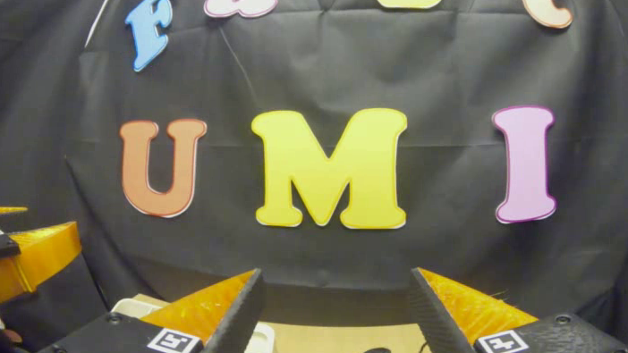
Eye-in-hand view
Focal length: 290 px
How far from the camera would you say the surface at <163, 150> is? It's 72.3 cm away.
Say whether the surface at <469, 126> sits closer to the lens than the surface at <88, 198> does. Reply YES or NO. YES
Say the depth of the surface at <129, 156>. It's roughly 69.7 cm from the lens.
